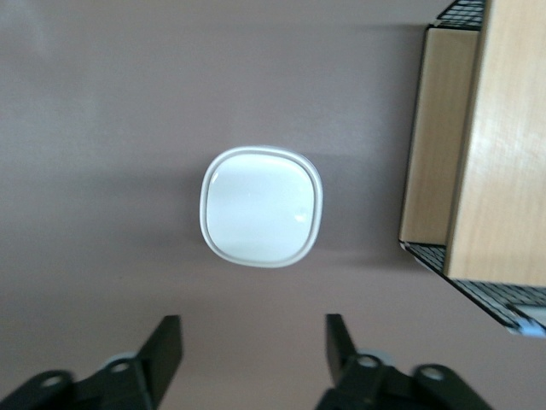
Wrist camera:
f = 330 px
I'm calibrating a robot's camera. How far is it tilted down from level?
Roughly 82 deg.
